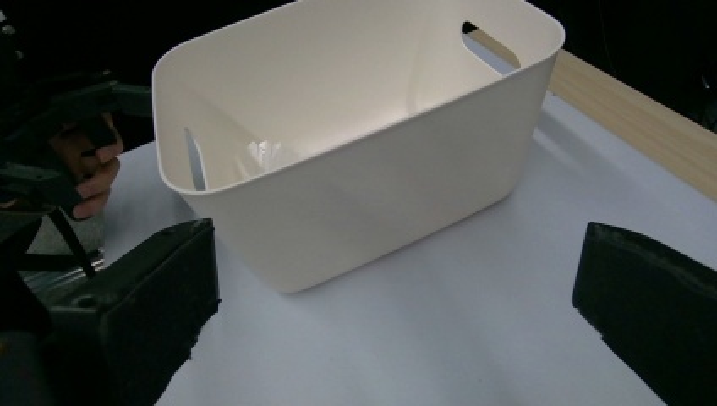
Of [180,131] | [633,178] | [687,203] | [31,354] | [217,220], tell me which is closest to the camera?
[31,354]

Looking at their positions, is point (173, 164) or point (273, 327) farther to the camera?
point (273, 327)

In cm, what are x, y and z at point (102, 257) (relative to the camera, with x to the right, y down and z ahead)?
(-83.3, 18.0, 119.0)

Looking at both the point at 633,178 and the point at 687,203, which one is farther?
the point at 633,178

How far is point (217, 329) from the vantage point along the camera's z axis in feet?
0.981

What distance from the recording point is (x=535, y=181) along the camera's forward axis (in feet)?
1.094

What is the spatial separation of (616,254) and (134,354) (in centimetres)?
8.8

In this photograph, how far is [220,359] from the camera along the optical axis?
0.931 feet

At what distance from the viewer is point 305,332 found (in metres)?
0.286

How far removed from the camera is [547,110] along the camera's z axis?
1.259ft

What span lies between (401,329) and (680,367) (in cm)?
22.4

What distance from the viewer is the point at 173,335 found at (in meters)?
0.071

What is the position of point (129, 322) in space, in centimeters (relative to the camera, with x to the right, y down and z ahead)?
(-3.7, 1.9, 5.9)

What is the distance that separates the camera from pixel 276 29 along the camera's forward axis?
31.9 centimetres

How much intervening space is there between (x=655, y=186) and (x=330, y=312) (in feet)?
0.956

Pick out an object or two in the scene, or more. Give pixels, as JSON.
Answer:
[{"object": "bin", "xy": [355, 134]}]

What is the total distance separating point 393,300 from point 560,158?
208 millimetres

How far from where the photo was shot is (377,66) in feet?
1.263
